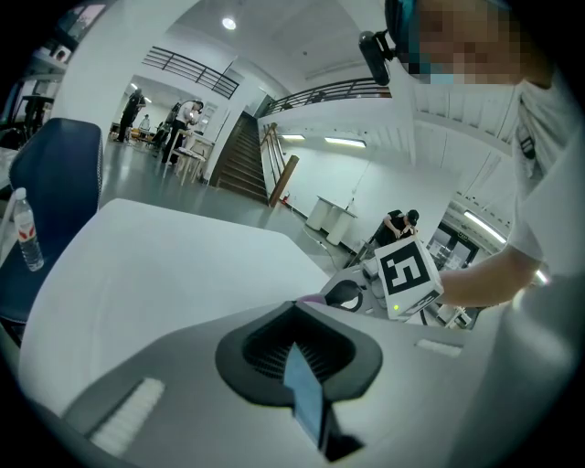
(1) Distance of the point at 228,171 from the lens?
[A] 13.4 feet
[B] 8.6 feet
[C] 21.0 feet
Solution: [B] 8.6 feet
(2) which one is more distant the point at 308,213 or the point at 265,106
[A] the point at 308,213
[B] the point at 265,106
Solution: [B] the point at 265,106
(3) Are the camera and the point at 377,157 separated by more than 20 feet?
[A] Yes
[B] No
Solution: [B] No
